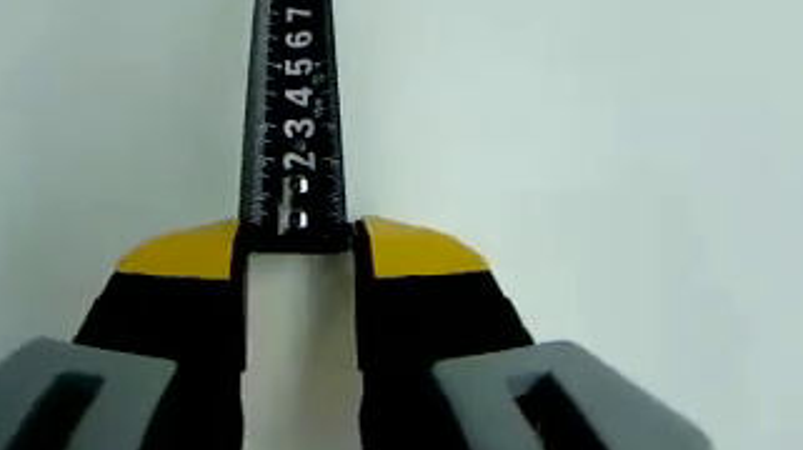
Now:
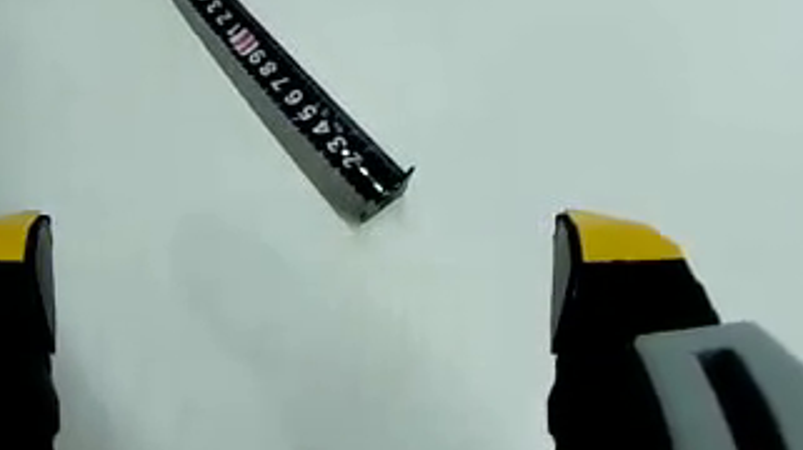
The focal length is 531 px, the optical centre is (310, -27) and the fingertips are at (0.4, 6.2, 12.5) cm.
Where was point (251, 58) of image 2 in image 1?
out of view
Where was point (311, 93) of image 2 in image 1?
[320, 46]
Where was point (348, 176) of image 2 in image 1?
[273, 179]
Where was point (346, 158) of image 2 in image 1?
[294, 154]
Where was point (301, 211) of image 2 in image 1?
[214, 184]
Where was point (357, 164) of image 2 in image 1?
[301, 170]
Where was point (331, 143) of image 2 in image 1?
[293, 123]
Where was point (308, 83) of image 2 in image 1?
[326, 32]
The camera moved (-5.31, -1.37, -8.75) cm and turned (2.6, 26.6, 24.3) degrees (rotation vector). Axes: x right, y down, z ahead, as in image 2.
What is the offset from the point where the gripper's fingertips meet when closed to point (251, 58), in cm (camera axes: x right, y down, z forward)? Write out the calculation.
Same point in image 1: out of view, so can't triangulate
Depth by eye ≈ 24.2 cm
Right of the camera = (x - centre x) * depth / focal length = (251 - 310) * 24.2 / 531 = -2.7 cm
Down from the camera = (y - centre y) * depth / focal length = (58 - (-27)) * 24.2 / 531 = 3.9 cm
Offset = (right, down, depth) - fingertips = (-2.7, 3.9, 24.2) - (0.4, 6.2, 12.5) = (-3.1, -2.3, 11.7) cm
Between the fingers? no
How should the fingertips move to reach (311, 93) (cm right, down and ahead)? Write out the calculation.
Same point in image 1: (320, 46)
Lens distortion: small
With the camera's turn undone = (320, 46) rotated by (-2.6, -26.6, -24.3) degrees = (104, 122)
Parallax in x = 104 - 311 = -207 px
Pixels from centre = 104 - 310 = -206 px
Depth = (focal length * move right - pixels from centre * move ahead) / parallax = (531 * (-5.31) - (-206) * (-8.75)) / (-207) = (-2819.61 - 1802.5) / (-207) = -4622.11 / (-207) = 22.3 cm
Right of the camera ≈ 0.0 cm
Down from the camera ≈ 5.2 cm
Offset = (right, down, depth) - fingertips = (0.0, 5.2, 22.3) - (0.4, 6.2, 12.5) = (-0.4, -1.0, 9.8) cm
Between the fingers? no
